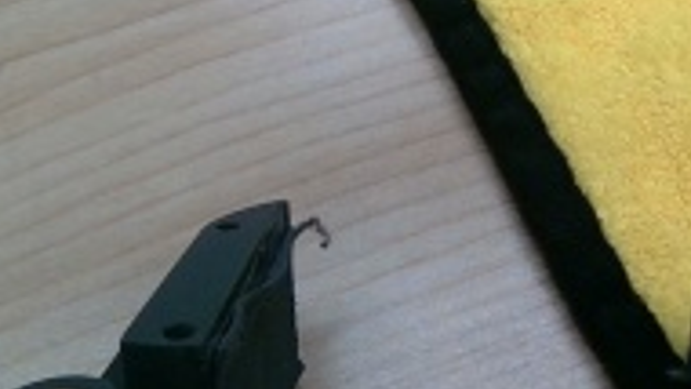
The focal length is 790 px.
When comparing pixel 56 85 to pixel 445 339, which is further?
pixel 56 85

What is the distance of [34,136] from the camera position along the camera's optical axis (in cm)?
13.5

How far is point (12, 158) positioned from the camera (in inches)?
5.24

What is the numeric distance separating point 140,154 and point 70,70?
0.076 feet

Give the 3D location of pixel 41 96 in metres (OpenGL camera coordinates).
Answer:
(-0.051, 0.016, -0.140)

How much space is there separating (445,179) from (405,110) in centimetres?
1.6

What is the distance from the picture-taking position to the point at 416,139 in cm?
13.1

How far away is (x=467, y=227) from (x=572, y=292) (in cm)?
1.9

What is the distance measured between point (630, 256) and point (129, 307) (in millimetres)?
74

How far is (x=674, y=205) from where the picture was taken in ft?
0.39

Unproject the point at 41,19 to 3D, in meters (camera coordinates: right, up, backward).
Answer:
(-0.054, 0.031, -0.151)

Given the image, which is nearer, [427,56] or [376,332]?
[376,332]

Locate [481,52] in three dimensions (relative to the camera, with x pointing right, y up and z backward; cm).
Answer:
(2.4, 2.5, -13.8)

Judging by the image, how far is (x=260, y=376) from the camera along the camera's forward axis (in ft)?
0.26

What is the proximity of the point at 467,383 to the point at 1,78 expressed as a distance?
0.10 meters

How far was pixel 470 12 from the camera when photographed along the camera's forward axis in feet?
0.47

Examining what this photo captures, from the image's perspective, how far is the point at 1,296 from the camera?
11.9 centimetres

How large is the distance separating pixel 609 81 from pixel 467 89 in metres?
0.03

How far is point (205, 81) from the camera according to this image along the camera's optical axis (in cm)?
14.0

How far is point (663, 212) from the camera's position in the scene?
0.12 m
